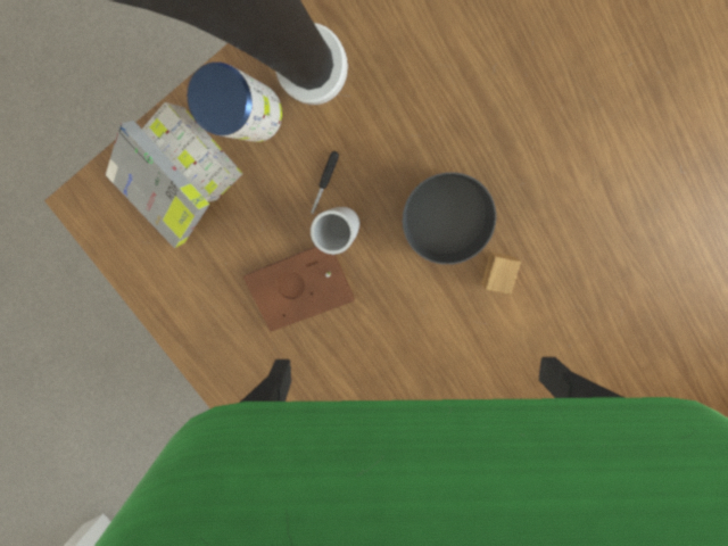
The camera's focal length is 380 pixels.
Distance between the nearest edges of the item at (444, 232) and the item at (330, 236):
5.9 centimetres
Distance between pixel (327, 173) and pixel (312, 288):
16.5 centimetres
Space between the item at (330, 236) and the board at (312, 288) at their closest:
0.7 centimetres
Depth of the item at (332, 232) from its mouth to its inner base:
7.6 centimetres
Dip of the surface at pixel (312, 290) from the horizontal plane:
1°
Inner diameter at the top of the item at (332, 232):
4.6 centimetres
